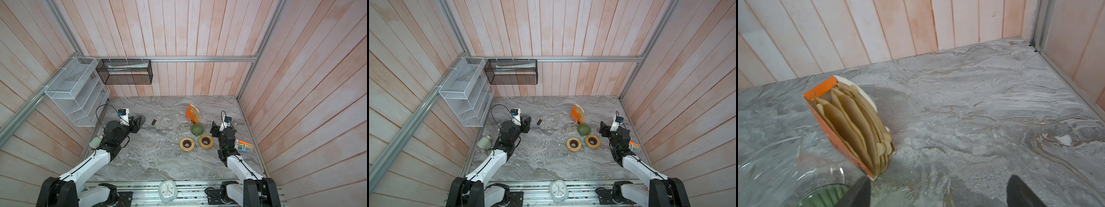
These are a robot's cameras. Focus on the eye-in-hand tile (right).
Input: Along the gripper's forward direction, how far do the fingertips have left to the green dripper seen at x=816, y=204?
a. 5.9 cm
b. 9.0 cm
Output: a
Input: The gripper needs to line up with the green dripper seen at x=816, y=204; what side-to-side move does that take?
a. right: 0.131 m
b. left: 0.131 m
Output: b
